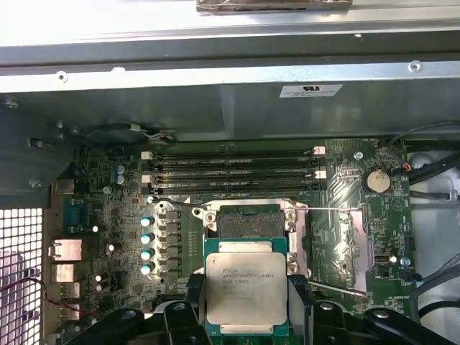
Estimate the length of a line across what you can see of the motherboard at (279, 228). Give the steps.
Actual size ≈ 30.1 cm
Edge pixels: (57, 239), (410, 222)
Apparent size = √((410 - 57)² + (239 - 222)²) = 353 px
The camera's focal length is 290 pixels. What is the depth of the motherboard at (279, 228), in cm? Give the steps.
Distance = focal length · actual size / apparent size = 290 · 30.1 / 353 = 24.7 cm
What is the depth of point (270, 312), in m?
0.151
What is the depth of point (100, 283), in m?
0.242
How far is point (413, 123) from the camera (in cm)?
22.0
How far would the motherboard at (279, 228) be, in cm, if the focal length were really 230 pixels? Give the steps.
Distance = focal length · actual size / apparent size = 230 · 30.1 / 353 = 19.6 cm
